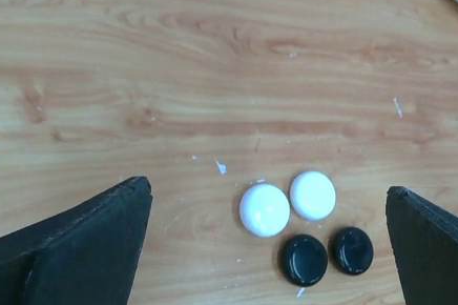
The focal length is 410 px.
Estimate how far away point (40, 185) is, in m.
0.319
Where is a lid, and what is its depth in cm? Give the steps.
Location: (304, 258)
Endpoints: (303, 235), (303, 286)
Span in pixels = 286 - 235 = 51 px
True span ≈ 4.7 cm
Distance from the camera = focal length × true span / span in pixels = 410 × 4.7 / 51 = 37.8 cm
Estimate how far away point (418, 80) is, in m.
0.548
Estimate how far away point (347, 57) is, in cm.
50.0
